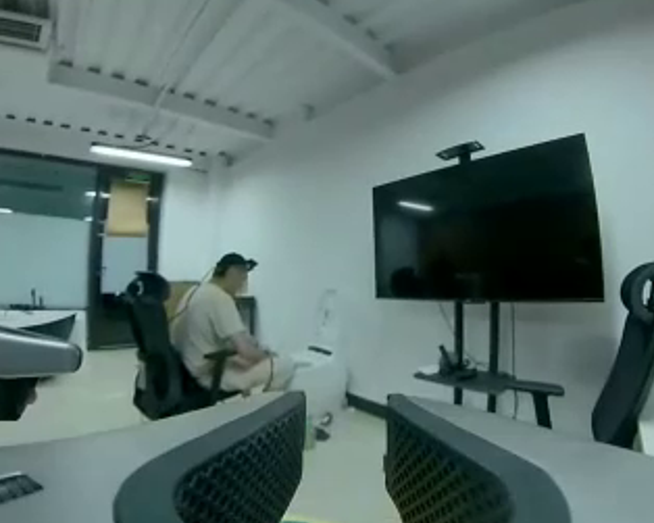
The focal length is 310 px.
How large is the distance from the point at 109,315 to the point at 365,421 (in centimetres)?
488.8

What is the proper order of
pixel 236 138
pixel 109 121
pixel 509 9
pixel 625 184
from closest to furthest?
1. pixel 625 184
2. pixel 509 9
3. pixel 109 121
4. pixel 236 138

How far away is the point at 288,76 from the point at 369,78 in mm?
1011

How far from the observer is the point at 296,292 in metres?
4.16

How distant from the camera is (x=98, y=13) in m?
1.93

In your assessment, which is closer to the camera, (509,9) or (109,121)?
(509,9)

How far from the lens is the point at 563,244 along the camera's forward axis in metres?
1.50

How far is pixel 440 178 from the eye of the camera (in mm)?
2109

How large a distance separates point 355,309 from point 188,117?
340.7 centimetres

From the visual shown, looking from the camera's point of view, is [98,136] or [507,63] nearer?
[507,63]

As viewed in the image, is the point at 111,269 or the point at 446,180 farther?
the point at 111,269

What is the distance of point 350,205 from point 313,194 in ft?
2.34

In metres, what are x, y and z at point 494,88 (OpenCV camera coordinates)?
(1.478, -1.512, 2.323)

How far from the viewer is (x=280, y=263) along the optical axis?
4470 mm

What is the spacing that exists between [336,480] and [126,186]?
583.2 cm

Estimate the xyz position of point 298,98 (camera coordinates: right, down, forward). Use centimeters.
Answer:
(-40.2, -225.0, 401.9)

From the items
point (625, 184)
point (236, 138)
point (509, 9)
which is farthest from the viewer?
point (236, 138)

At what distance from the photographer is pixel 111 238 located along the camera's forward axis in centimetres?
516.1

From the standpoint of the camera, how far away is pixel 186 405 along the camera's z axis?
2.14m

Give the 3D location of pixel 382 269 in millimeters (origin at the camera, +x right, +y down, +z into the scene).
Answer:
(438, 70, 2478)

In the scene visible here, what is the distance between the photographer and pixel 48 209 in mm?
4509

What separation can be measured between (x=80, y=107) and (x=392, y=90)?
4170 millimetres

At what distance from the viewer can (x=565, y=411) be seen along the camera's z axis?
1836 millimetres
